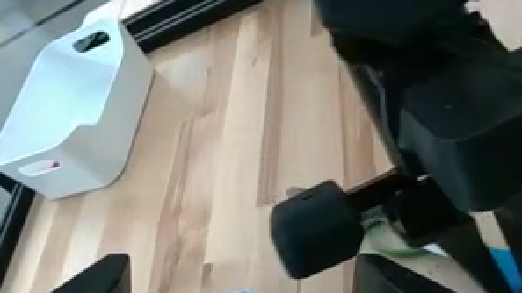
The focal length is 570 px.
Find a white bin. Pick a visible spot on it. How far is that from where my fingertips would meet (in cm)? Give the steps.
Where the fingertips would meet: pixel (246, 276), depth: about 11.0 cm
White bin: pixel (65, 142), depth: about 55.8 cm
Ahead = object depth - fingertip depth = 55.8 - 11.0 = 44.8 cm
Right of the fingertips: about -13.5 cm
Down from the fingertips: about -5.3 cm
Straight-line distance = sqrt(ahead^2 + right^2 + down^2) = sqrt(44.8^2 + (-13.5)^2 + (-5.3)^2) = 47.1 cm
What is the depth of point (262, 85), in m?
0.553
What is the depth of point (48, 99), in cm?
70.5
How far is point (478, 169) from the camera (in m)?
0.183
